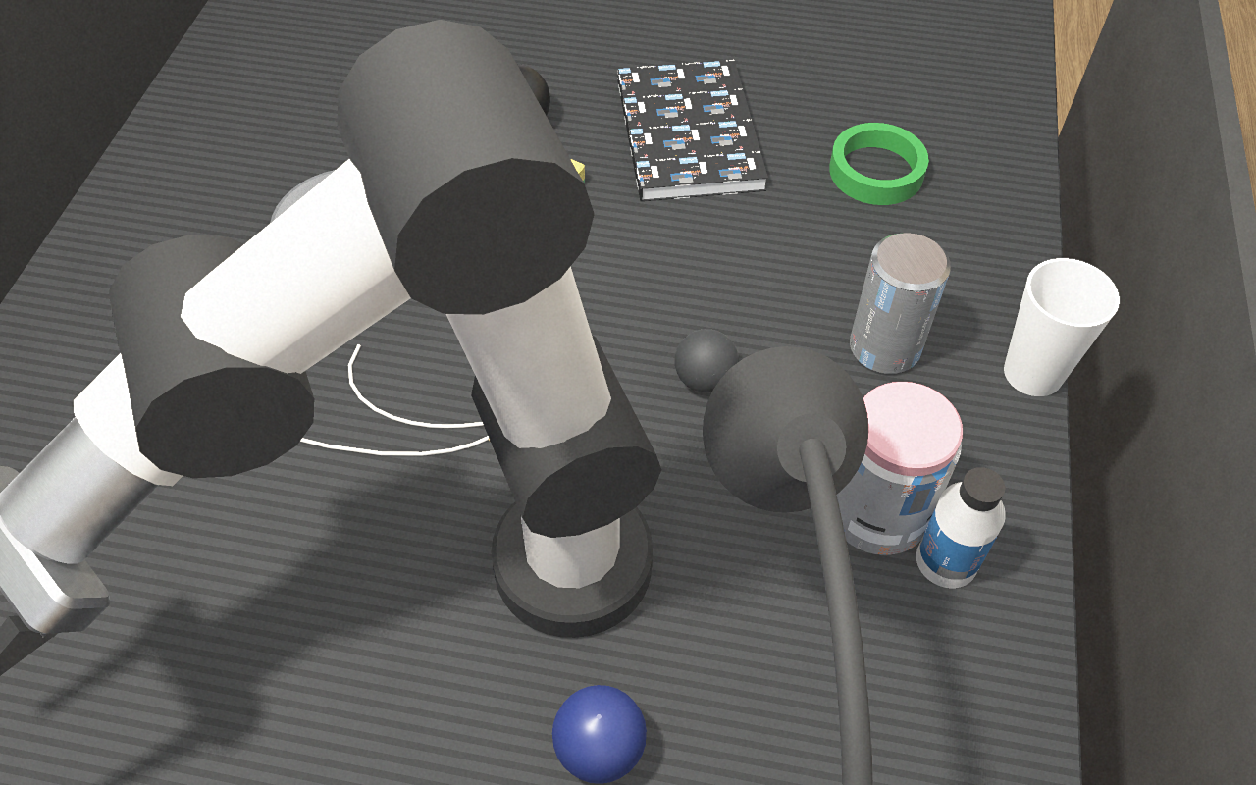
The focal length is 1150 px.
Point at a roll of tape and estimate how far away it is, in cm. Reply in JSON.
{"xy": [874, 186], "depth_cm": 115.3}
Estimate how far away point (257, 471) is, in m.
0.977
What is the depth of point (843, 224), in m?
1.155
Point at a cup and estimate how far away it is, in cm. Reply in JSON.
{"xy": [1051, 338], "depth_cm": 95.6}
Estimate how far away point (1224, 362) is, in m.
0.978
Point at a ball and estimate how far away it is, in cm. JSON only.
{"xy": [705, 359], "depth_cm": 98.7}
